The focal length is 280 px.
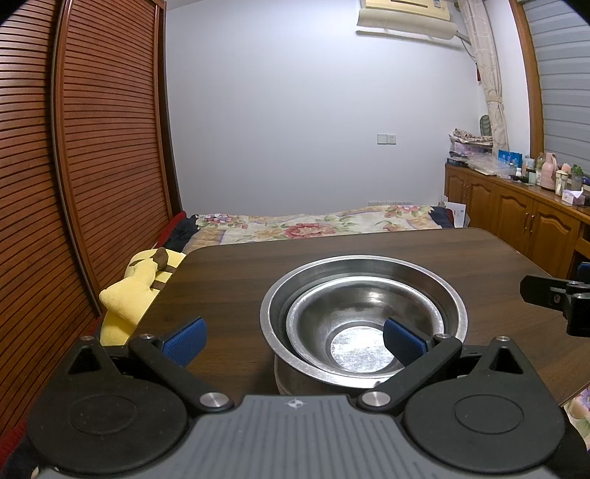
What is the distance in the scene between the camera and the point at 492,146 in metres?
1.736

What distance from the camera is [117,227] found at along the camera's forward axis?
0.899 meters

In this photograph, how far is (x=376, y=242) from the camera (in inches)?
21.20

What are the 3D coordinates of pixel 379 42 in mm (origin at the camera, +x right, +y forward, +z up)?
(705, 1745, 1845)

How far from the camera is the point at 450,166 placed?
2085 mm

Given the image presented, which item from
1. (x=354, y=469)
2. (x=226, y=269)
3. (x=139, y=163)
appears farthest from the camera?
(x=139, y=163)

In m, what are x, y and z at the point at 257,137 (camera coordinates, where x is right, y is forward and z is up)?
(-0.335, 2.123, 0.996)

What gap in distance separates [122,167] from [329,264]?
1033 millimetres

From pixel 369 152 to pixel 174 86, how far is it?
5.996 feet

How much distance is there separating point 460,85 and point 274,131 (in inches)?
70.93

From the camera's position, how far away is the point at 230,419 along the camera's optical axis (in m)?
0.055

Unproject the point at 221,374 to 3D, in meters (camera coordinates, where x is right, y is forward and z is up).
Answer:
(-0.079, 0.258, -0.121)

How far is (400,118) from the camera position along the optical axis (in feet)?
6.683

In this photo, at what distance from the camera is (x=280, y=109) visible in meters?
2.027

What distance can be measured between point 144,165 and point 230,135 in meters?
1.207

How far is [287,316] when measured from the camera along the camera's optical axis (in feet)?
0.802

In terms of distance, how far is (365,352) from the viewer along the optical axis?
237 millimetres

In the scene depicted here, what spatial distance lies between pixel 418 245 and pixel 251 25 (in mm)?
2362

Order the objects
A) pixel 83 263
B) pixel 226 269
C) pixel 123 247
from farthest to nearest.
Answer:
1. pixel 123 247
2. pixel 83 263
3. pixel 226 269

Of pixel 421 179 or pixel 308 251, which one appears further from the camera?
pixel 421 179

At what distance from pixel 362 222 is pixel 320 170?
962 millimetres

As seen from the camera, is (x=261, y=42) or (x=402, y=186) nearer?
(x=261, y=42)
